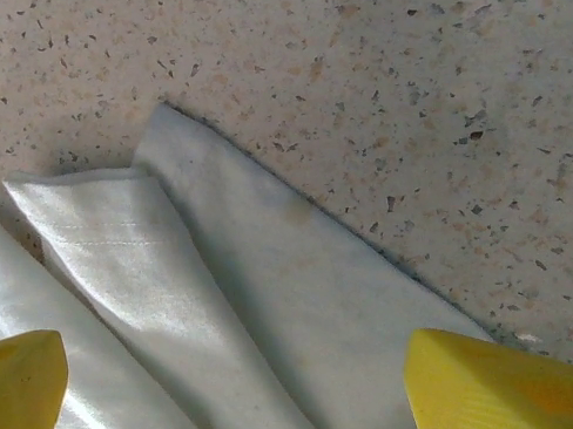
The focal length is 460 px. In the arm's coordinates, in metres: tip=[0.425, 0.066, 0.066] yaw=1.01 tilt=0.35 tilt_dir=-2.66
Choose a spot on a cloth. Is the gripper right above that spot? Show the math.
Cloth: at (112, 230)
Spot straight below the gripper: (285, 246)
Offset right in the image: about -0.061 m
Offset up in the image: about -0.001 m
Image right, in the arm's axes = (cos(yaw), sin(yaw)) = (cos(1.01), sin(1.01)) = (0.532, 0.847)
Image up, in the arm's axes = (-sin(yaw), cos(yaw)) = (-0.847, 0.532)
Move = offset right * image right + offset up * image up = -0.061 * (0.532, 0.847) + (-0.001) * (-0.847, 0.532) = (-0.032, -0.052) m
Goal = tip + move = (0.425, 0.066) + (-0.032, -0.052) = (0.393, 0.014) m
Distance to move = sqrt((-0.032)^2 + (-0.052)^2) = 0.061 m
Lined up (within 0.02 m)? 0.061 >= 0.02, so no
